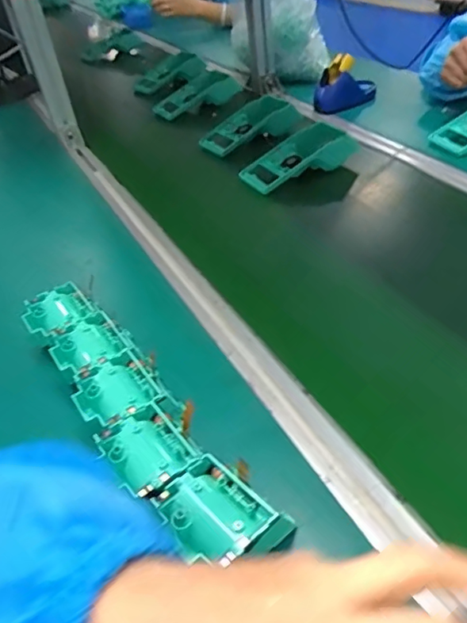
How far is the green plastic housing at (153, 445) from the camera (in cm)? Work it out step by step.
Opposite edges: (117, 421), (166, 485)
Real size ≈ 6.5 cm
Size in pixels = sqrt((166 - 117)^2 + (485 - 421)^2) = 81 px
Focal length ≈ 540 px
Distance from the camera = focal length * real size / size in pixels = 540 * 6.5 / 81 = 43.3 cm
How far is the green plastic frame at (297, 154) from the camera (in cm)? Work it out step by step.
Opposite edges: (241, 180), (348, 134)
Real size ≈ 18.5 cm
Size in pixels = sqrt((348 - 241)^2 + (180 - 134)^2) = 116 px
Distance from the camera = focal length * real size / size in pixels = 540 * 18.5 / 116 = 86.1 cm
